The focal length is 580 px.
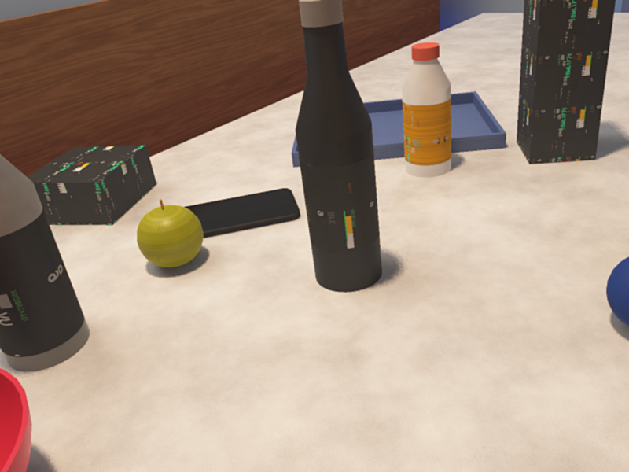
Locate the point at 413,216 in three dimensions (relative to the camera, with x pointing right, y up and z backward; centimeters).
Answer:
(10.3, 2.0, -59.5)

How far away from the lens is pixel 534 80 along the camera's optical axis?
0.630 m

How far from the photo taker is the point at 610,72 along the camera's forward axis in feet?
3.134

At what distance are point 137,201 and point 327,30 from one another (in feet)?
1.307

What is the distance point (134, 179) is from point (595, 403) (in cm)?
55.3

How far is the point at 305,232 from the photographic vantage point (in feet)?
1.944

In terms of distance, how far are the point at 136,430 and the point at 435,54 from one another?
476 millimetres

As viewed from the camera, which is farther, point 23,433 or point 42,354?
point 42,354

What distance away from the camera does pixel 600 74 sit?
617 mm

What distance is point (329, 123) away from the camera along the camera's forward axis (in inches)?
16.63

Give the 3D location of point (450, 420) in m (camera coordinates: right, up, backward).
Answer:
(0.084, -0.114, -0.357)

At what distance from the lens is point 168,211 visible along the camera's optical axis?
0.540 meters

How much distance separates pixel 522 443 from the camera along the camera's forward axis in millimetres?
336

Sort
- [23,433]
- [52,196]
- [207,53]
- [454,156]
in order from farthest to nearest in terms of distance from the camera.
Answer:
[207,53] > [454,156] > [52,196] > [23,433]

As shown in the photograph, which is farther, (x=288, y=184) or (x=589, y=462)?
(x=288, y=184)

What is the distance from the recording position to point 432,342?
16.61 inches

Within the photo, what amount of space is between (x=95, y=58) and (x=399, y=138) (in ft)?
1.610

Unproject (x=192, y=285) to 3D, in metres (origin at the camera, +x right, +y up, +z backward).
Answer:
(-0.112, -0.046, -0.528)

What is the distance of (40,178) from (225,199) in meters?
0.214

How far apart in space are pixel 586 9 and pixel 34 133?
0.745m

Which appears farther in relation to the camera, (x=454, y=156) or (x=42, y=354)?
(x=454, y=156)

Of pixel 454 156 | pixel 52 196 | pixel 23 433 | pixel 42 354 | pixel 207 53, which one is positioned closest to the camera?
pixel 23 433

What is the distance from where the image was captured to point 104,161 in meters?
0.691
